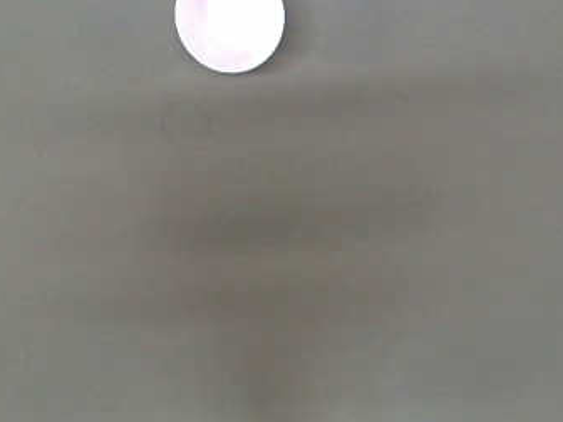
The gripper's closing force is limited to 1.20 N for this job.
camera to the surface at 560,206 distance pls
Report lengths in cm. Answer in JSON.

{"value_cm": 58.5}

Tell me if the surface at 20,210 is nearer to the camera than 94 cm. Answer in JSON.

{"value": true}

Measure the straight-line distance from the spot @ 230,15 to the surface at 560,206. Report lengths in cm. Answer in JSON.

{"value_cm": 33.8}

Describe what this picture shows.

A plain grey surface seen from close by, with a bright white, pink-tinged round object partly cut off at the top edge.

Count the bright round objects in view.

There is one bright round object.

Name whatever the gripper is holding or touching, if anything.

Nothing visible

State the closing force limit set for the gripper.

The closing force limit is 1.20 N.

